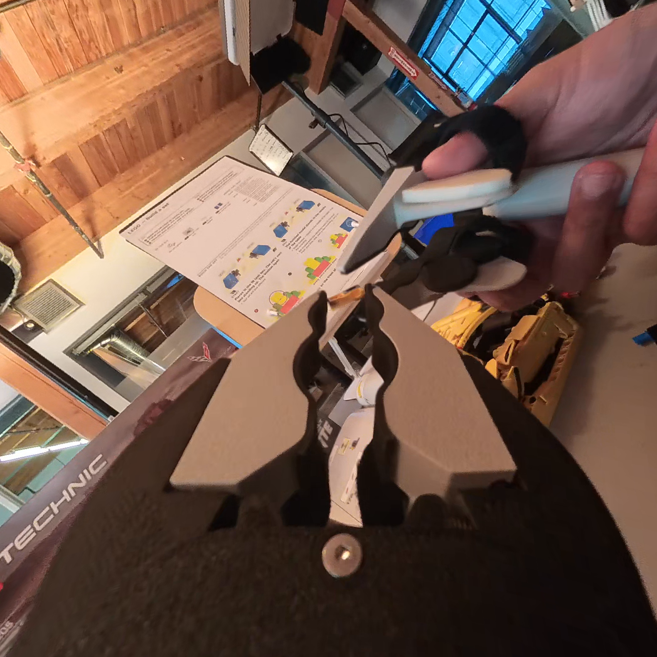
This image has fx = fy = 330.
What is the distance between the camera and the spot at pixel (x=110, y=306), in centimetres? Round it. Approximately 370 cm.
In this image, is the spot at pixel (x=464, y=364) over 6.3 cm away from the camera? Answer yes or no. Yes.
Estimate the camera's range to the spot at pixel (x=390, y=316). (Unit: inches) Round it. Approximately 4 in.
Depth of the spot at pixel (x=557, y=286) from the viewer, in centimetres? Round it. Approximately 17 cm.
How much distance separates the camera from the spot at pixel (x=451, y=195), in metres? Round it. Approximately 0.13 m.
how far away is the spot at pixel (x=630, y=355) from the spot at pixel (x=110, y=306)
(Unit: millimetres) Approximately 4287 mm.
